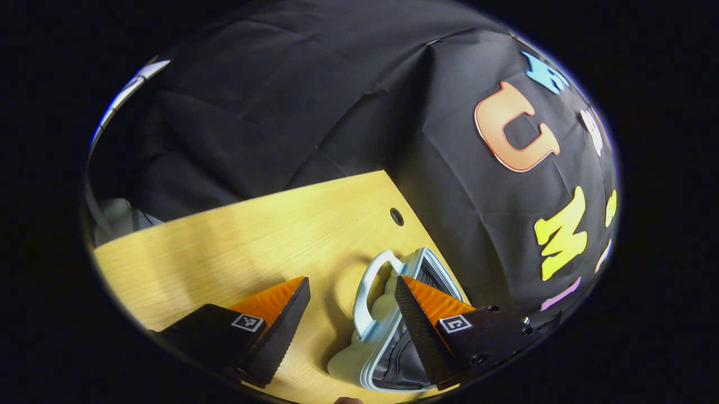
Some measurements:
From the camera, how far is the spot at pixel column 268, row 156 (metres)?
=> 0.534
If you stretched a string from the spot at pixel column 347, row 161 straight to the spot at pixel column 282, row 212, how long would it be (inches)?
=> 17.5
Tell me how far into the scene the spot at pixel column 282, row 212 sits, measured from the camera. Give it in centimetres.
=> 20.5
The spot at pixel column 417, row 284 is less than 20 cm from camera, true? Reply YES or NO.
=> YES
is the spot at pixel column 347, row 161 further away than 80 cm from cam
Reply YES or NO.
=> NO
